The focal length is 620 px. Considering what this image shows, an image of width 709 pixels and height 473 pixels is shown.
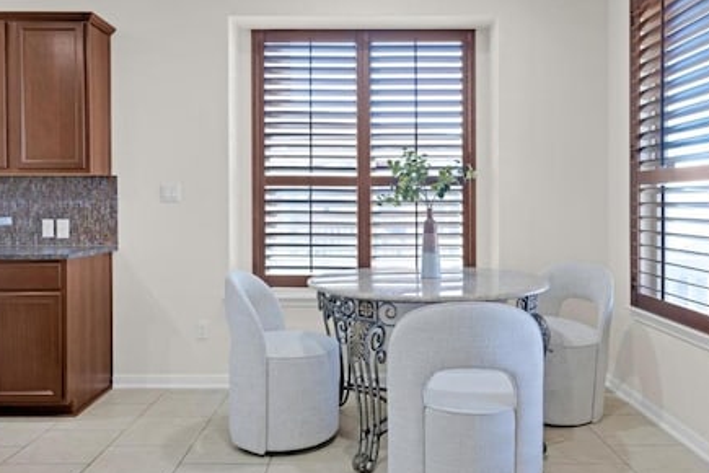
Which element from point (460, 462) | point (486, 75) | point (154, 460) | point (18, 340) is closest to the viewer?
point (460, 462)

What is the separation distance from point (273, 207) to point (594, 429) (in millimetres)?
2451

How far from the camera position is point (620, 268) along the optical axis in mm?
3839

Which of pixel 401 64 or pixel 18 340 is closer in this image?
pixel 18 340

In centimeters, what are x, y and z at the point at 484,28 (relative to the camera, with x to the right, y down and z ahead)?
(91, -145, 423)

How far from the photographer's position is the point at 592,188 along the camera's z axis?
4.05 metres

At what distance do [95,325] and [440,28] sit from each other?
3.00 meters

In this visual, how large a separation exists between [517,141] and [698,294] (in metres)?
1.54

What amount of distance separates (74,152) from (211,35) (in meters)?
1.15

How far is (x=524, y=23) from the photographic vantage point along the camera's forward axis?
13.2ft

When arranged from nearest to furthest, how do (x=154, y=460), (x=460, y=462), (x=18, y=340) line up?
(x=460, y=462) → (x=154, y=460) → (x=18, y=340)

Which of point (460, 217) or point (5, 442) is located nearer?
point (5, 442)

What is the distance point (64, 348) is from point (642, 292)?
130 inches

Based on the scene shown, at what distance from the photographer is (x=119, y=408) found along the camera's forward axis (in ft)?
12.3

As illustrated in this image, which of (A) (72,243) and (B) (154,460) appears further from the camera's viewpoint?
(A) (72,243)

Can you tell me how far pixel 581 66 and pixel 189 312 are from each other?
10.1ft

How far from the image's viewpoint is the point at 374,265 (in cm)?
432

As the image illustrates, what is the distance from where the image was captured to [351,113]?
14.0ft

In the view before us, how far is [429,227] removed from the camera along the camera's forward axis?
327cm

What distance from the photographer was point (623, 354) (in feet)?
12.5

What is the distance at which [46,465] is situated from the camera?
116 inches

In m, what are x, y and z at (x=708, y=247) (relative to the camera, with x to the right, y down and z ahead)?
(1.66, 0.05, 2.86)

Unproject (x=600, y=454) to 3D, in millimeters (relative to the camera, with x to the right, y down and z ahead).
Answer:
(1182, 1042, 2966)
